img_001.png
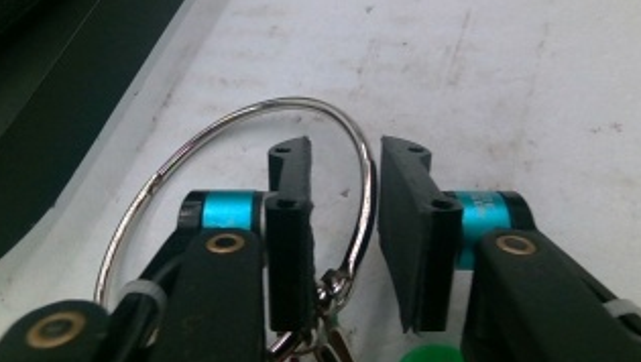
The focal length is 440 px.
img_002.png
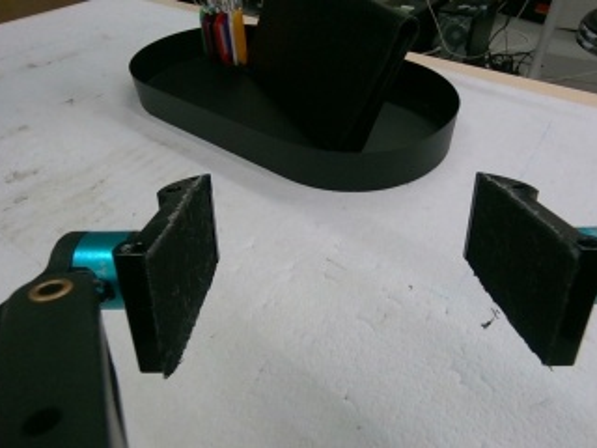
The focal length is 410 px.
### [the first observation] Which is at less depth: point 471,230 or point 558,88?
Point 471,230.

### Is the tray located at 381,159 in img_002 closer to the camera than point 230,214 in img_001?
No.

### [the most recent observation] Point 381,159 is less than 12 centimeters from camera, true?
No.

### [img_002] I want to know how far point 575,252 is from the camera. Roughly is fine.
7 centimeters.

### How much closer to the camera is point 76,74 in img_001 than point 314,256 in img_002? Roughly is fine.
7 centimeters.

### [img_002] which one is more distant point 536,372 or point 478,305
Point 478,305.

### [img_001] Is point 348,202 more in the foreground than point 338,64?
Yes.

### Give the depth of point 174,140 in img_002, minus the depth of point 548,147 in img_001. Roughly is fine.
20 centimeters.

